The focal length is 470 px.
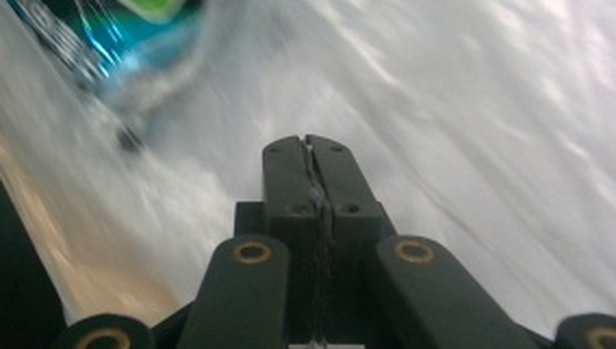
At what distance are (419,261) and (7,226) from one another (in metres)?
0.22

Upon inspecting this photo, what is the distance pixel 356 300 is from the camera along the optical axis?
80 mm

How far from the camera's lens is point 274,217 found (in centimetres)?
7.7

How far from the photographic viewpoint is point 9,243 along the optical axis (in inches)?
8.49

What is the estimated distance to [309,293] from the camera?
0.264 feet

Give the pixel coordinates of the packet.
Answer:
(72, 9)

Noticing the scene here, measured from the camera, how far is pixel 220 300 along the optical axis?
0.06 meters

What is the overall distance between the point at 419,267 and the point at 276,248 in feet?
0.07

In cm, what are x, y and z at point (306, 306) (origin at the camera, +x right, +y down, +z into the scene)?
(0.0, 2.2, 8.1)

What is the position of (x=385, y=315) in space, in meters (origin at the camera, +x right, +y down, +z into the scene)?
(0.011, 0.020, 0.071)

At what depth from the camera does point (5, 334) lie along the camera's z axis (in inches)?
7.71

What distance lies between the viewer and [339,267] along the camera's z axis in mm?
79

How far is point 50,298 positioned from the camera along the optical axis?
20.9cm

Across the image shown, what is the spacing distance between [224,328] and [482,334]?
30 mm
